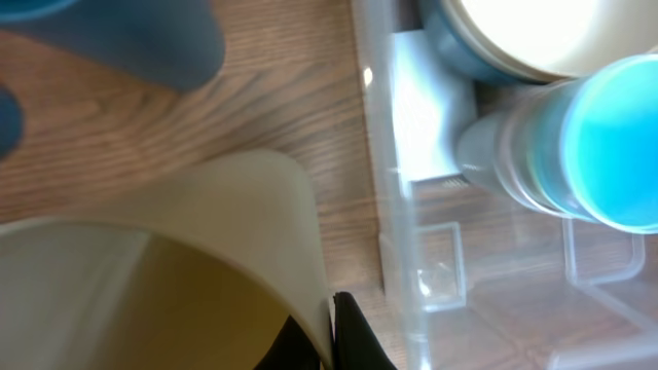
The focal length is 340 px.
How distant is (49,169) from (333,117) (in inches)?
9.16

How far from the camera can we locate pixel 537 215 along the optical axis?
0.30 metres

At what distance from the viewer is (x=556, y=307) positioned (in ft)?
1.01

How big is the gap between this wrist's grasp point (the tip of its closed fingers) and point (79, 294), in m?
0.07

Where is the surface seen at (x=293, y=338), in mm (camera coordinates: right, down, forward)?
(-7, 30, 65)

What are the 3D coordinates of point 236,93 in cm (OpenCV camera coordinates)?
(-7.6, -7.6, 27.2)

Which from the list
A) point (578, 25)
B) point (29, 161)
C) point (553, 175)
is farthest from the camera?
point (29, 161)

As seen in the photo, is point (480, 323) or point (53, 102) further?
point (480, 323)

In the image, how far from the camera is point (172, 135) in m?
0.27

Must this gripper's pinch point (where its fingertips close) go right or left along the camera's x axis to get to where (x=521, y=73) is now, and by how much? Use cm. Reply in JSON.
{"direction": "right", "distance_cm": 11.5}

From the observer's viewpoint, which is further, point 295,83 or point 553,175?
point 295,83

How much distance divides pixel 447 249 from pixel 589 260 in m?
0.14

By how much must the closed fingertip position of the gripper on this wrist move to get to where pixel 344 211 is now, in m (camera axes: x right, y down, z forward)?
(0.013, -0.013, 0.191)

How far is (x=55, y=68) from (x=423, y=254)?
0.34 m

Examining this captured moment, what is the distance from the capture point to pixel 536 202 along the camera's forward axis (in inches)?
7.03

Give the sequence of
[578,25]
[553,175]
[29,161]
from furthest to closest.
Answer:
[29,161]
[578,25]
[553,175]

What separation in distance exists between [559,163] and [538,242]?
18.6 centimetres

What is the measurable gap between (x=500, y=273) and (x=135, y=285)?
0.29m

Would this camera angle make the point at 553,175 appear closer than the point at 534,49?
Yes

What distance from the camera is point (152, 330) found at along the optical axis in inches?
4.63

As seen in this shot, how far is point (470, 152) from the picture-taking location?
24.6cm

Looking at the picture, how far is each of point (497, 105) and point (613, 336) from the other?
0.25m

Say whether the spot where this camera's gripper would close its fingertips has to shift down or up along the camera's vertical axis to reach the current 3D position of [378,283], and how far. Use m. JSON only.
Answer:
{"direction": "down", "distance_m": 0.051}

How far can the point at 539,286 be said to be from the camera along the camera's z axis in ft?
1.00

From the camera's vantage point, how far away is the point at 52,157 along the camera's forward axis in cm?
26.5

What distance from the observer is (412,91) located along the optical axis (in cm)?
27.8

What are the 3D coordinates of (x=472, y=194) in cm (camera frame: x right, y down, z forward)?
(12.4, 0.7, 29.2)
